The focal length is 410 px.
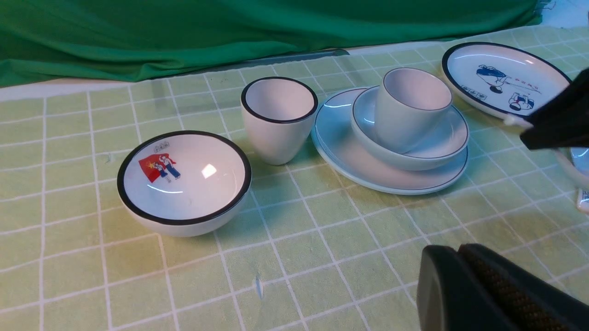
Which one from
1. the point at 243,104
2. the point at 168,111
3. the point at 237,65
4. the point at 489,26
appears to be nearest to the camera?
the point at 243,104

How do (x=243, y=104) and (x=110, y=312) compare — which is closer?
(x=110, y=312)

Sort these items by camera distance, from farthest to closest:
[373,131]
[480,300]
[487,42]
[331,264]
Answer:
[487,42], [373,131], [331,264], [480,300]

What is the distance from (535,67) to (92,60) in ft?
2.05

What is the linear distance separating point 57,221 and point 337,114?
31.4cm

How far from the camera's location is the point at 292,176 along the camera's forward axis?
443 millimetres

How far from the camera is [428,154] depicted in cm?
43.8

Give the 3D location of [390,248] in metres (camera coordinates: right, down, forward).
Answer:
(0.089, 0.074, 0.390)

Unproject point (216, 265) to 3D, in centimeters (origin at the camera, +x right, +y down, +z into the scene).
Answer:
(-6.8, 8.2, 36.0)

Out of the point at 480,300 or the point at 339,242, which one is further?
the point at 339,242

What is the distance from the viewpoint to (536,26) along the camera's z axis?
2.494 feet

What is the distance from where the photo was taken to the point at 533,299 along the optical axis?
0.294ft

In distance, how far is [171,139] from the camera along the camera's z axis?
0.40 meters

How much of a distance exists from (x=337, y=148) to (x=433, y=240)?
0.14 meters

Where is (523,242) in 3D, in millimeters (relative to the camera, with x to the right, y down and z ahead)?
(224, 71, 411)

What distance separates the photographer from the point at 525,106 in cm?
56.9

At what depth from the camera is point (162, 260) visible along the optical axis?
1.175ft

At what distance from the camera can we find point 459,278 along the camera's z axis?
97 millimetres

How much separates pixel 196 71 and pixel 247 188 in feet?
0.87

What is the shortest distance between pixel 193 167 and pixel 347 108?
205 mm

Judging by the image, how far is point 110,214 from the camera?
38.6cm

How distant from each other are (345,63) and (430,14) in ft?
0.59
